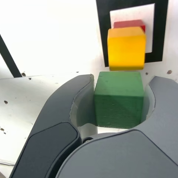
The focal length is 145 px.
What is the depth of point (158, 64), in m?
0.247
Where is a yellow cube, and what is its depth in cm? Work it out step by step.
Pixel: (126, 48)
Edge pixels: (107, 49), (145, 48)
Apparent span = √((145 − 107)² + (49 − 48)²) = 38 px
Physical span ≈ 3.9 cm
Distance from the camera = focal length × physical span / apparent span = 145 × 3.9 / 38 = 14.9 cm
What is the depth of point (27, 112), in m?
0.353
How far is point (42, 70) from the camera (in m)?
0.278
